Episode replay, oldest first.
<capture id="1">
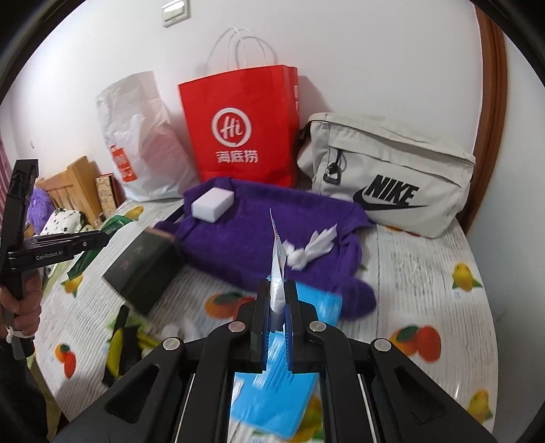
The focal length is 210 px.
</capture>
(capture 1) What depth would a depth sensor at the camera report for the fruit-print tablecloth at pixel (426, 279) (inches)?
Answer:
10.4 inches.
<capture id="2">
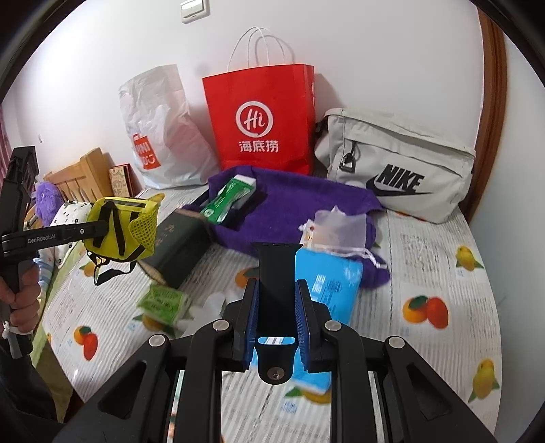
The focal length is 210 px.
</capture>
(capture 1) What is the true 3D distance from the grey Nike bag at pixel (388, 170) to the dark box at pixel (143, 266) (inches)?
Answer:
15.8 inches.
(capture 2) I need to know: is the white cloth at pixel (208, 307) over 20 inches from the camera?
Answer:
No.
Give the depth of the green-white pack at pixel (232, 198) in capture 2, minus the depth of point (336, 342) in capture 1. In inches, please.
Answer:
12.7 inches.
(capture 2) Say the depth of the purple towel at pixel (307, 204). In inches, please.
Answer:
16.3 inches.
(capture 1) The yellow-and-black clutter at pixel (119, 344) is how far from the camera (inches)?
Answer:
6.6 inches.
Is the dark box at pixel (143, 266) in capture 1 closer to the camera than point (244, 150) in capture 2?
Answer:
Yes.
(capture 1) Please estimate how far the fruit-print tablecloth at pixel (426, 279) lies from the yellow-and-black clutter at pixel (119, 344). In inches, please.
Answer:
17.2 inches.
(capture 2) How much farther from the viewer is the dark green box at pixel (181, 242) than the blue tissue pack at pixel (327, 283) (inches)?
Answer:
2.6 inches.
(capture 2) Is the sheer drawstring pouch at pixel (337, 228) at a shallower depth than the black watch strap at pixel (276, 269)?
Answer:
No.
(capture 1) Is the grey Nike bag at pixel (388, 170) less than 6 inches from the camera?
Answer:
No.
